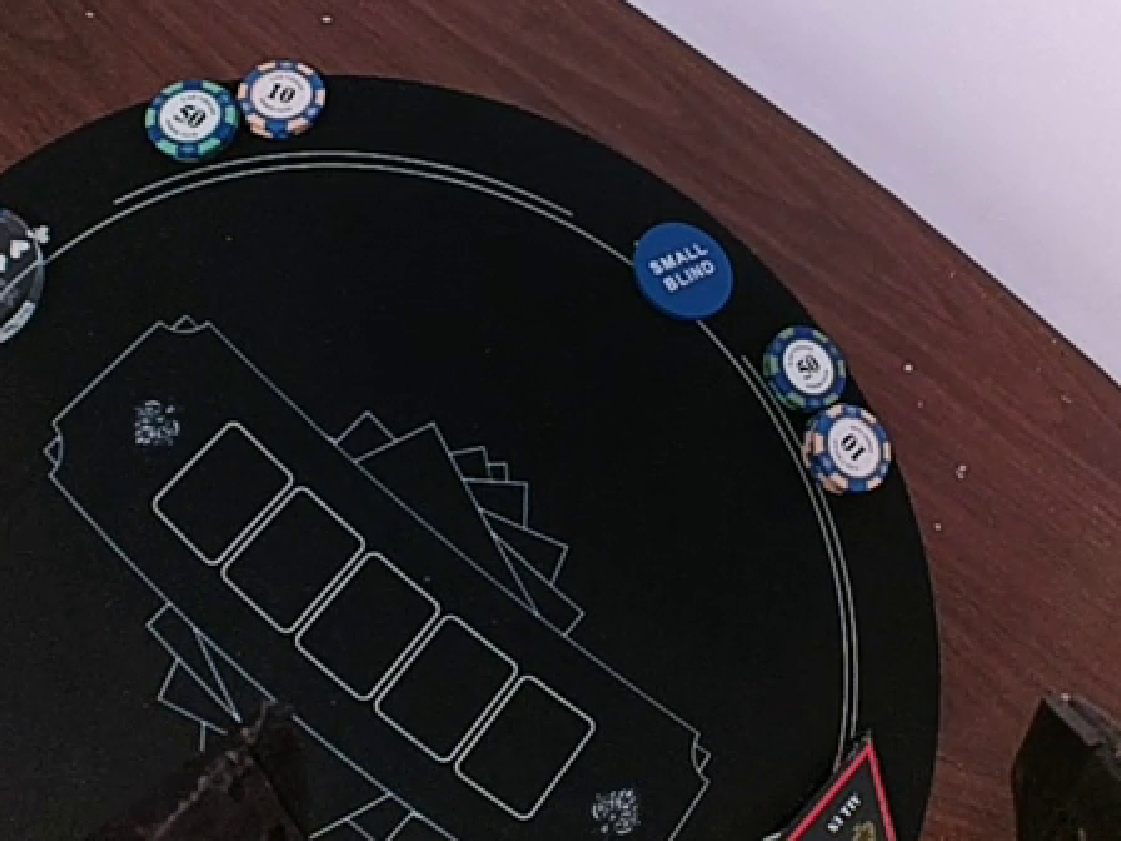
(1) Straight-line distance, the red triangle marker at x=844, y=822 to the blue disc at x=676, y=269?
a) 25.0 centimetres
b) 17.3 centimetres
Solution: a)
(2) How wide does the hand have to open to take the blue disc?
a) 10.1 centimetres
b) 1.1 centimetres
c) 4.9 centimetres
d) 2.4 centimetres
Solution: c)
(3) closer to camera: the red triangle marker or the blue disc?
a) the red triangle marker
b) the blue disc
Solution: a)
